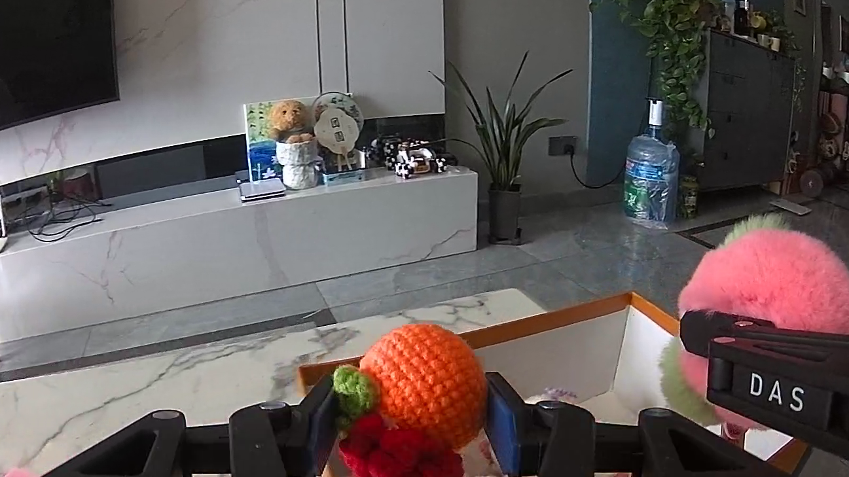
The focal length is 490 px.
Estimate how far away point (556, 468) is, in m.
0.076
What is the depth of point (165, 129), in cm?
146.7
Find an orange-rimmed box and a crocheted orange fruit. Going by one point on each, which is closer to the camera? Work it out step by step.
Orange-rimmed box: pixel (599, 350), depth ≈ 41.3 cm
Crocheted orange fruit: pixel (429, 373), depth ≈ 12.3 cm
Compare the depths: 12.3 < 41.3
Closer to the camera: crocheted orange fruit
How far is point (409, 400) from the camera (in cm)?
12.0
